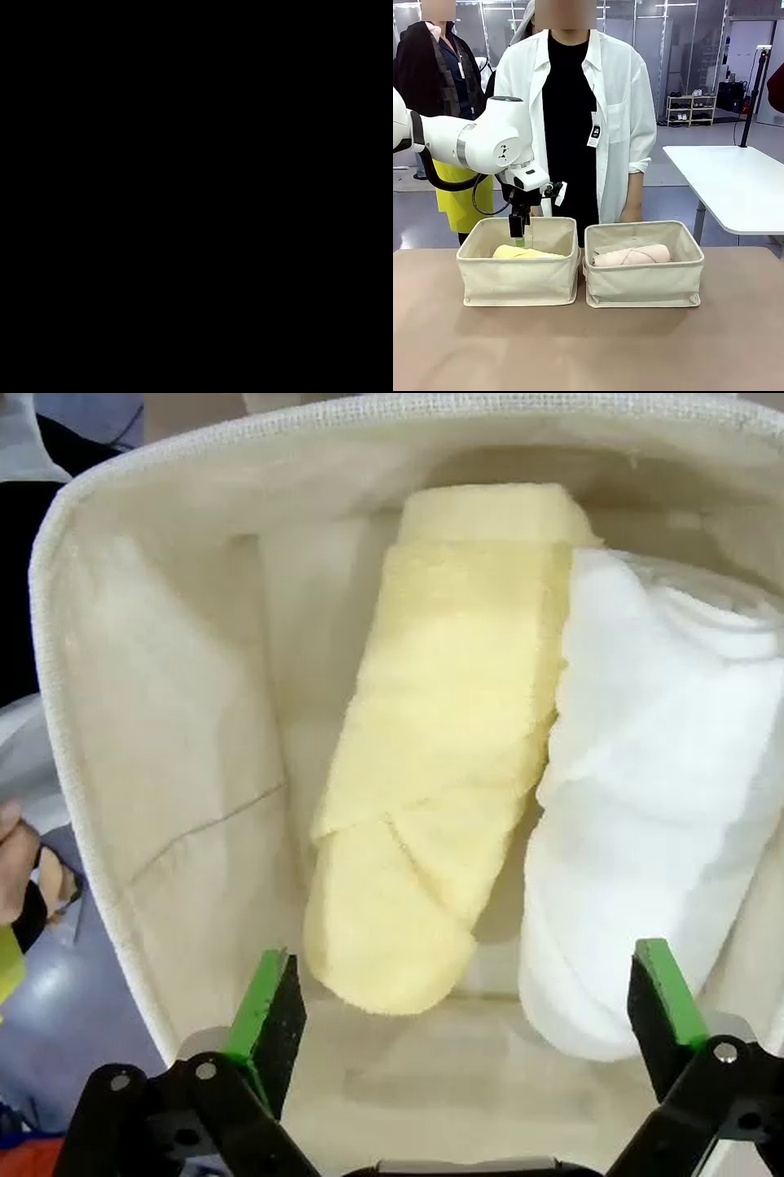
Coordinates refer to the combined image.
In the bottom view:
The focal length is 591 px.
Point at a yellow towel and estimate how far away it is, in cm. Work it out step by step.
Position in the image: (433, 744)
Endpoints: (345, 717), (541, 769)
Span in the image = √((541 − 345)² + (769 − 717)²) = 203 px
Physical span ≈ 7.1 cm
Depth = focal length × physical span ÷ span in the image = 591 × 7.1 ÷ 203 = 20.7 cm
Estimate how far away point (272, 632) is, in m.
0.25
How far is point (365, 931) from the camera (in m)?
0.22
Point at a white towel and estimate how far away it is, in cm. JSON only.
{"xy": [670, 785], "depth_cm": 17.2}
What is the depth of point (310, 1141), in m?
0.24
